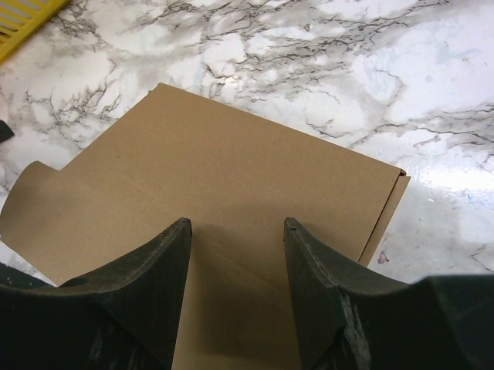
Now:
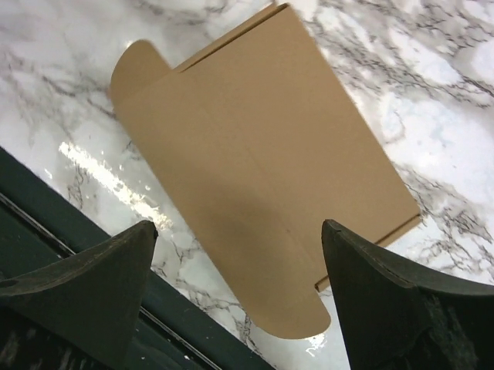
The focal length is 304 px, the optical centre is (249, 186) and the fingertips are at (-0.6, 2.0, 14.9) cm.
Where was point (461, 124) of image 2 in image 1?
[469, 22]
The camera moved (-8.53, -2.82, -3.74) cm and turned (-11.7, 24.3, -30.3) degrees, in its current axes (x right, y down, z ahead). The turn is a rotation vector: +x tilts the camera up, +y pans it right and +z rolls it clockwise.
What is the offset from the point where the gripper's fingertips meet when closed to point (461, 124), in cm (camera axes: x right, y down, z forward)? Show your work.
Match in image 1: (469, 22)
Lens distortion: small
With the camera's turn undone = (469, 22) rotated by (11.7, -24.3, 30.3) degrees = (382, 74)
Disparity in x = 382 − 461 = -79 px
Pixels from centre = 382 − 249 = 133 px
Depth = (focal length × move right − pixels from centre × move ahead) ÷ disparity = (304 × (-8.53) − 133 × (-3.74)) ÷ (-79) = (-2593.12 − (-497.42)) ÷ (-79) = -2095.7 ÷ (-79) = 26.5 cm
Right of the camera ≈ 18.8 cm
Down from the camera ≈ -5.5 cm
Offset = (right, down, depth) − fingertips = (18.8, -5.5, 26.5) − (-0.6, 2.0, 14.9) = (19.4, -7.5, 11.6) cm
Is that point where the fingertips would close? no
